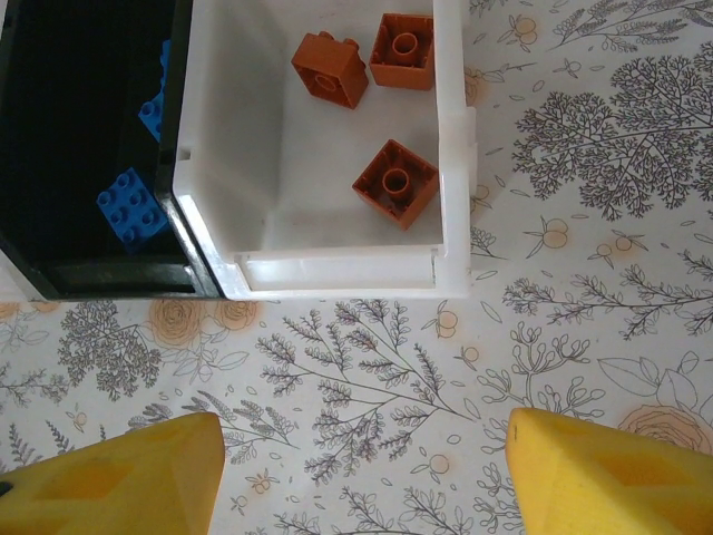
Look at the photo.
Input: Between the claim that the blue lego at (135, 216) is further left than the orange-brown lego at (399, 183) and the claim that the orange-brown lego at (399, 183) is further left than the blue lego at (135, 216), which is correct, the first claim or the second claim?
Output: the first claim
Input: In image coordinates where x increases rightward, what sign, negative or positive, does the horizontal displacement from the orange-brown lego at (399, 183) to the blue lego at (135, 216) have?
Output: negative
